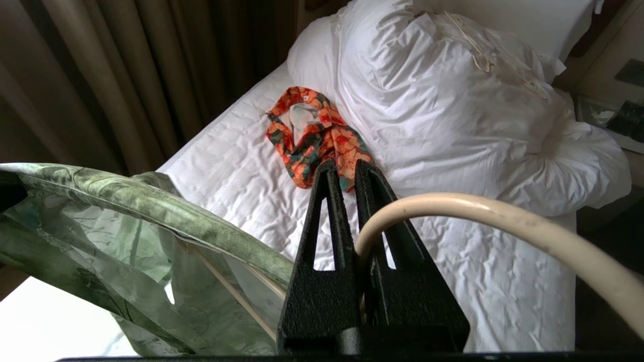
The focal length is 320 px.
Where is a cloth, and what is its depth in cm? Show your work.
Pixel: (305, 117)
Edge pixels: (286, 167), (343, 119)
Size in the image = √((343 - 286)² + (167 - 119)²) = 75 px
Actual size ≈ 22.9 cm
Distance from the camera = focal length · actual size / size in the image = 320 · 22.9 / 75 = 97.7 cm
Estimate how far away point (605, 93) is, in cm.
142.2
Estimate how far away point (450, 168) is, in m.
0.861
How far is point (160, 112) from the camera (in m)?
1.593
